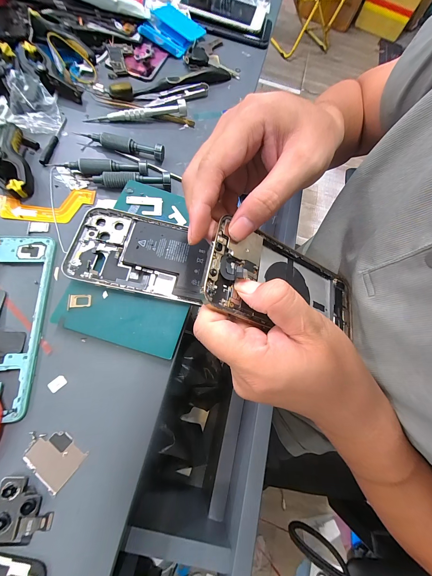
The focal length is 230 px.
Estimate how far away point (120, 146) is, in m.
0.275
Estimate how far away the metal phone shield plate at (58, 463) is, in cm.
17.7
